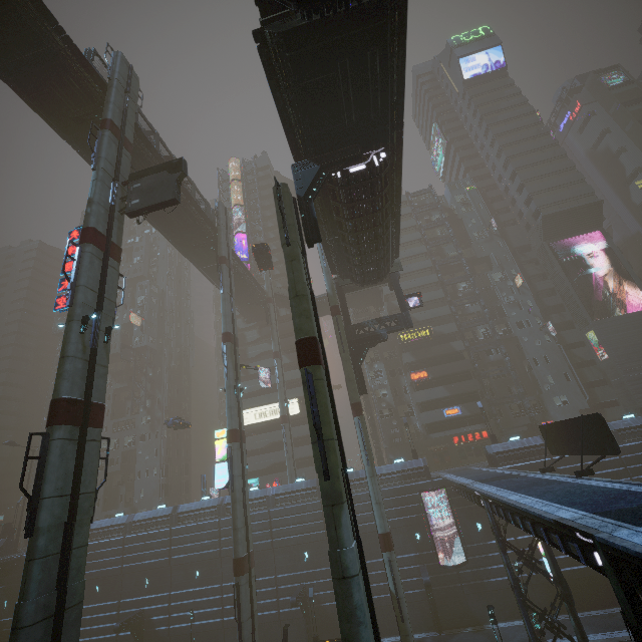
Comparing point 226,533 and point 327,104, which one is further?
point 226,533

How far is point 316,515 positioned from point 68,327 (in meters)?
30.8

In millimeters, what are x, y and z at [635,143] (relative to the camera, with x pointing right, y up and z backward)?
(64659, 36403, -66000)

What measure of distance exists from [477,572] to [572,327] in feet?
128

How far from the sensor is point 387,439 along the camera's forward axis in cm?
4625

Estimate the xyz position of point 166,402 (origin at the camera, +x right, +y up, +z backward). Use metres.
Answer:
(-29.24, -15.42, -60.56)

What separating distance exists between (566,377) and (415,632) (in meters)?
37.5

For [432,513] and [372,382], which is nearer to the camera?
[432,513]

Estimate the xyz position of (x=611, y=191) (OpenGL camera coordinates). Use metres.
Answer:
(64.06, 28.66, -70.81)

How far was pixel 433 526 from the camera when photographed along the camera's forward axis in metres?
32.3

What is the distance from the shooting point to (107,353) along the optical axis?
15734 millimetres

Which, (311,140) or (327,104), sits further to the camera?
(311,140)

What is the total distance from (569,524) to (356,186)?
16001 mm

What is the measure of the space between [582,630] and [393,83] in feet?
98.5

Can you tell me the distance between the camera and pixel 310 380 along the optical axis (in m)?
10.9

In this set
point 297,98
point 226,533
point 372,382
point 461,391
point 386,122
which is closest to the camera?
point 297,98

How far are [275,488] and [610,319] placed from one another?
51.9 metres

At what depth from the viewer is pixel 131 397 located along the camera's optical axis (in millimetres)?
58125

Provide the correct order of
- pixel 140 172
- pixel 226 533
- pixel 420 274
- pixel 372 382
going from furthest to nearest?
pixel 420 274, pixel 372 382, pixel 226 533, pixel 140 172

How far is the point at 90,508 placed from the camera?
12930mm

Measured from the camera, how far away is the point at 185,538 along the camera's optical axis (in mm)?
36281

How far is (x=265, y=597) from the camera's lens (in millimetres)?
32625

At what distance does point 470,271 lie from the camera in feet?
186
